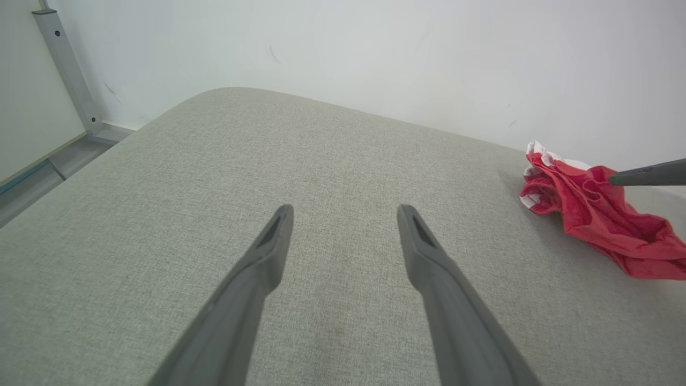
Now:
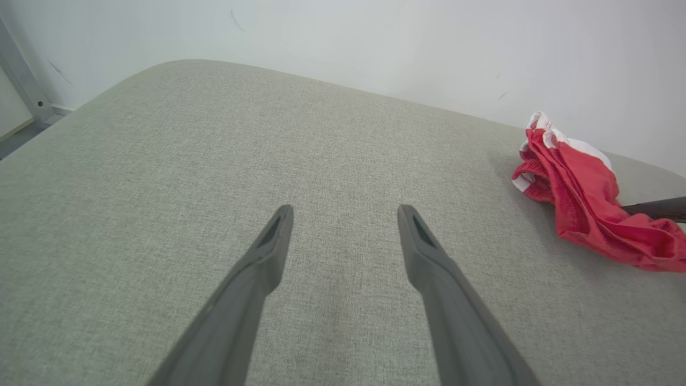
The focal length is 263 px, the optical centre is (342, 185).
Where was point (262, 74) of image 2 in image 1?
[298, 101]
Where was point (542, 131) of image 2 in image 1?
[540, 154]
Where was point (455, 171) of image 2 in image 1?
[467, 189]
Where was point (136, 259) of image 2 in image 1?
[210, 247]
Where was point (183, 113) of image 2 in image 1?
[236, 133]
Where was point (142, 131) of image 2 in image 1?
[204, 147]
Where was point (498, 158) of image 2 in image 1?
[507, 178]
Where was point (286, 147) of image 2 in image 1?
[323, 164]
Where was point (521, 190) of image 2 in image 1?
[527, 206]
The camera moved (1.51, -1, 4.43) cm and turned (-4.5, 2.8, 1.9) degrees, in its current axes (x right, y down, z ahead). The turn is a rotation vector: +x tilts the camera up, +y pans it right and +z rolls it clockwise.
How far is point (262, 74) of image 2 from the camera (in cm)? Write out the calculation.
Same point in image 1: (298, 101)
Lens distortion: small
Corrected for the turn = (298, 101) rotated by (4.5, -2.8, -1.9) degrees = (280, 78)
Disparity in x = 280 − 262 = 18 px
Pixels from centre = 280 − 342 = -62 px
Depth = (focal length × move right − pixels from centre × move ahead) / disparity = (263 × 1.51 − (-62) × 4.43) / 18 = (397.13 − (-274.66)) / 18 = 671.79 / 18 = 37.3 cm
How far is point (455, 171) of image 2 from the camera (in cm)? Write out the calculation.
Same point in image 1: (467, 189)
Lens distortion: small
Corrected for the turn = (467, 189) rotated by (4.5, -2.8, -1.9) degrees = (452, 165)
Disparity in y = 165 − 171 = -6 px, too small to triangulate
Estimated depth ≈ 26.9 cm
